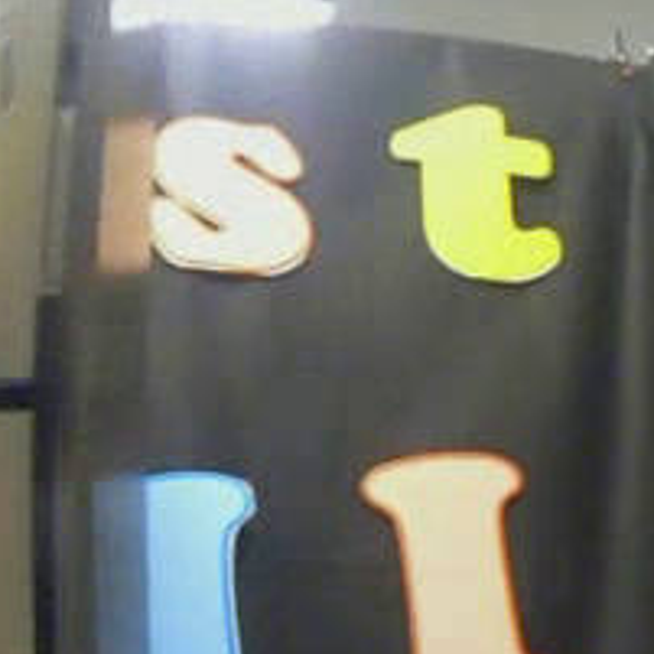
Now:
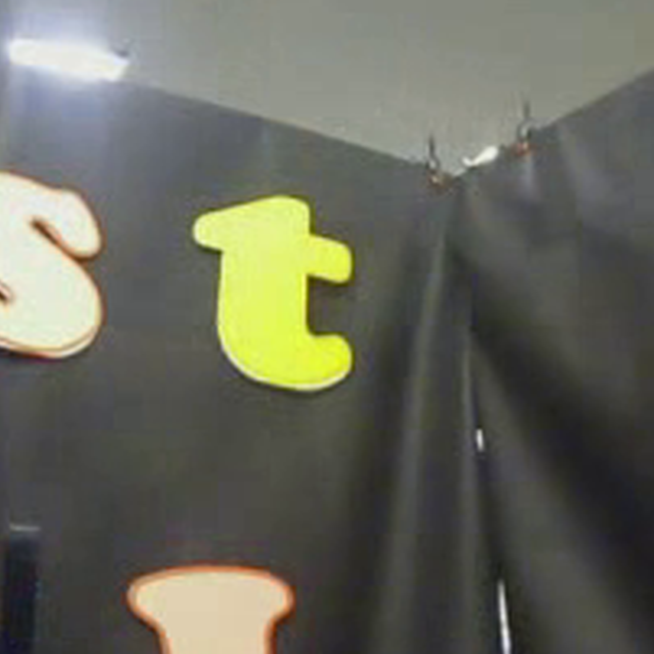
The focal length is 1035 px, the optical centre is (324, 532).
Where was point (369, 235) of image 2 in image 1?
[565, 131]
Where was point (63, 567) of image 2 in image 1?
[299, 465]
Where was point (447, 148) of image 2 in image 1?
[633, 40]
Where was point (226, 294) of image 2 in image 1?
[429, 200]
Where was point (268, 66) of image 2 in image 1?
out of view
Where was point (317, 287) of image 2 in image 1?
[519, 185]
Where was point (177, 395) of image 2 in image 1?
[394, 298]
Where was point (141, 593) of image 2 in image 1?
[373, 484]
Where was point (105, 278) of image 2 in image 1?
[311, 198]
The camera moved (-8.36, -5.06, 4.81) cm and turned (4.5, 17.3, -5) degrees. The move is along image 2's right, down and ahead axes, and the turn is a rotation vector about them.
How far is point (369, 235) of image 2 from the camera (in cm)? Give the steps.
Match in image 1: (565, 131)
Lens distortion: too large to triangulate
Depth ≈ 123.6 cm
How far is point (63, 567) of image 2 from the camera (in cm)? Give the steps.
Match in image 1: (299, 465)
Lens distortion: too large to triangulate
Depth ≈ 88.7 cm
